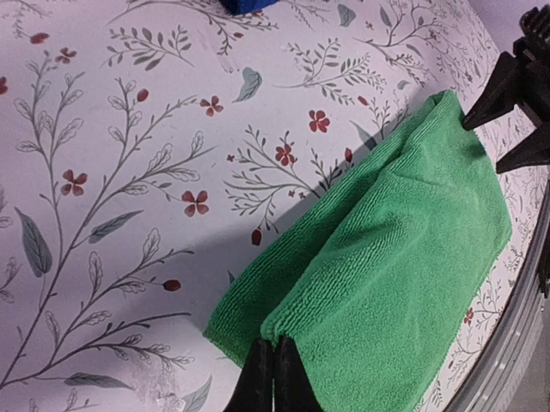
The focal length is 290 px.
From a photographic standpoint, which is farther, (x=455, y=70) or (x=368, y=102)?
(x=455, y=70)

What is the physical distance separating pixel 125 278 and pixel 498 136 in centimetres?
43.0

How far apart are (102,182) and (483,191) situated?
295mm

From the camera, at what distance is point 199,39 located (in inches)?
6.13

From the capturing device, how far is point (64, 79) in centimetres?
12.0

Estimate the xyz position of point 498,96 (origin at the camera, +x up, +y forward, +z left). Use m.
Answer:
(0.097, 0.203, -0.208)

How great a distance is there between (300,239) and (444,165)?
0.143 m

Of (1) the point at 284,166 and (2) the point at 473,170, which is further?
(2) the point at 473,170

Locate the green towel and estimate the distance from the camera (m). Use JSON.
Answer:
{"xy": [404, 249], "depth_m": 0.165}

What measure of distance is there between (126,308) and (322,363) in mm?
101

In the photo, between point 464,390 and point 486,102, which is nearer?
point 486,102

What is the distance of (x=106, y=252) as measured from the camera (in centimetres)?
12.0

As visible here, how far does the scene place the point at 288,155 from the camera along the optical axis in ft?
0.545

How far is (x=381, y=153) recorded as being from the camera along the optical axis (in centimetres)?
18.3

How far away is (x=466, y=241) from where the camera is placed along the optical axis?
206 mm

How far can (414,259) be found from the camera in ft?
0.570

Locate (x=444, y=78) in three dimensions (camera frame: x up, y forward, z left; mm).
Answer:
(136, 264, -189)

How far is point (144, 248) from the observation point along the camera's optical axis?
0.419 feet
